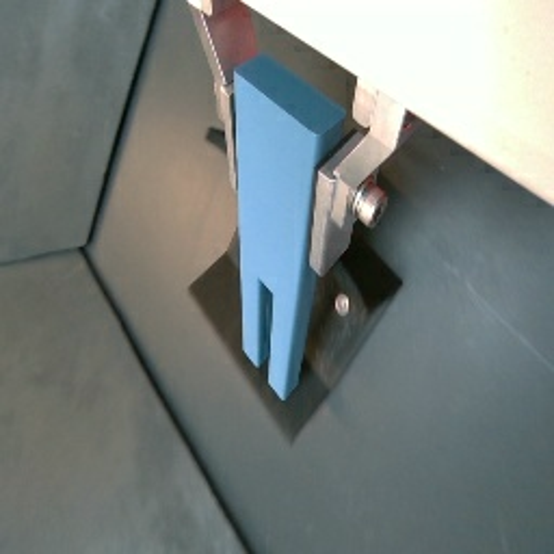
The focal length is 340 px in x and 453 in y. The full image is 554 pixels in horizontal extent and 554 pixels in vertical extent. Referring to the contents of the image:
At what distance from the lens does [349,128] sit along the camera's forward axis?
0.23 meters

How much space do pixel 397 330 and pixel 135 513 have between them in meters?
0.27

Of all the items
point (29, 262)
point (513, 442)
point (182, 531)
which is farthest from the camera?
point (29, 262)

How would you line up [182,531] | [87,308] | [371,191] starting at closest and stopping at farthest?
[371,191] → [182,531] → [87,308]

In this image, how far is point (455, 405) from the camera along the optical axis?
0.676 ft

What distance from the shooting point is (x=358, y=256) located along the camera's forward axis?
0.20 meters

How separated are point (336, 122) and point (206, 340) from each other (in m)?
0.24

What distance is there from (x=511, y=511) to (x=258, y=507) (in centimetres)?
19.1

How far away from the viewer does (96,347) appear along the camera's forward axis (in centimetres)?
36.9

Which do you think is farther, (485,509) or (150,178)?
(150,178)

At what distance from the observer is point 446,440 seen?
0.691 ft

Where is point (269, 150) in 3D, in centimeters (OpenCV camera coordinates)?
(0.0, -3.4, 11.9)

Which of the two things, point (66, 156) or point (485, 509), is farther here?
point (66, 156)

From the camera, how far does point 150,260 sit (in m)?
0.35

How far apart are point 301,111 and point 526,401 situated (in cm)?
18.0

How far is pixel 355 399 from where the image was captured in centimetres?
24.1

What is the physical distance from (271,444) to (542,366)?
0.635 feet

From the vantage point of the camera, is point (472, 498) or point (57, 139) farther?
point (57, 139)

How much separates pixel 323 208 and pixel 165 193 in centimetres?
25.4

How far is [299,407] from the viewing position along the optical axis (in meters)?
0.24

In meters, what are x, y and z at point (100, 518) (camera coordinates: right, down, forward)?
(-0.158, 0.169, 0.311)

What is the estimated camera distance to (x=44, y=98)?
1.095ft

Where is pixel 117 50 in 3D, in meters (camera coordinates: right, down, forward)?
(-0.146, -0.163, 0.320)
